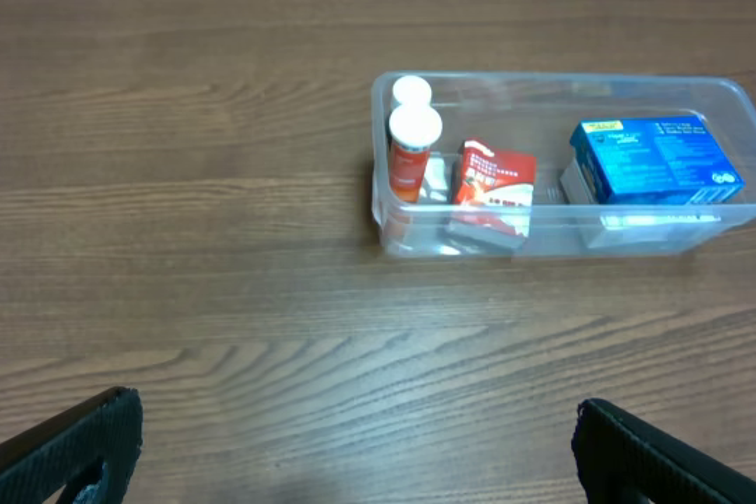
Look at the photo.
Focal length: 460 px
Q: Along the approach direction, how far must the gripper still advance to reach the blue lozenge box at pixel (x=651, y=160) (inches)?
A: The blue lozenge box at pixel (x=651, y=160) is 12.1 in ahead.
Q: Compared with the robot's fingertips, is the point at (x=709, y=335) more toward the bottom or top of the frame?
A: The point at (x=709, y=335) is closer to the top edge than the robot's fingertips.
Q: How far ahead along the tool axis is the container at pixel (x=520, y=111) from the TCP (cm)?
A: About 35.3 cm.
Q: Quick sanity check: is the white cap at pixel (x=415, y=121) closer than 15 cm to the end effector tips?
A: No
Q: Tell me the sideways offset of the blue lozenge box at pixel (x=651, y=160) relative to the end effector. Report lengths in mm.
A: Best guess: 250 mm to the right.
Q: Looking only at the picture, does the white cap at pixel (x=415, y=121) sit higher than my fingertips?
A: Yes.
